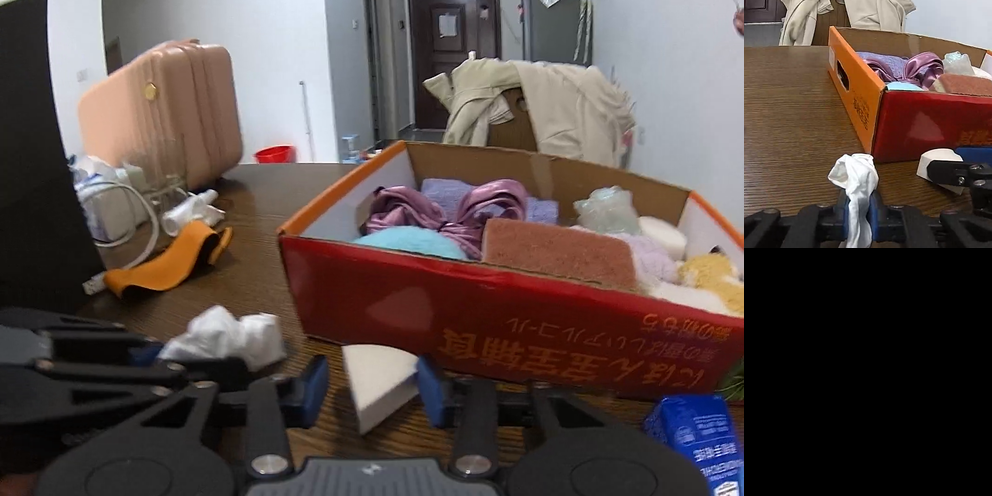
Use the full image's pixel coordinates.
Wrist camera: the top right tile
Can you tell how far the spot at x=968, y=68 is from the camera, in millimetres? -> About 359 mm
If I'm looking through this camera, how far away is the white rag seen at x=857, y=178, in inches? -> About 5.2 in
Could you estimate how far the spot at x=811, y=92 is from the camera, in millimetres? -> About 298 mm
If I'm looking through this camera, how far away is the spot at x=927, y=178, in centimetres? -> About 19.6 cm
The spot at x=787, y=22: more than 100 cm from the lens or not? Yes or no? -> No
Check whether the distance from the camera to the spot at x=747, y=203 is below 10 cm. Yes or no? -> No
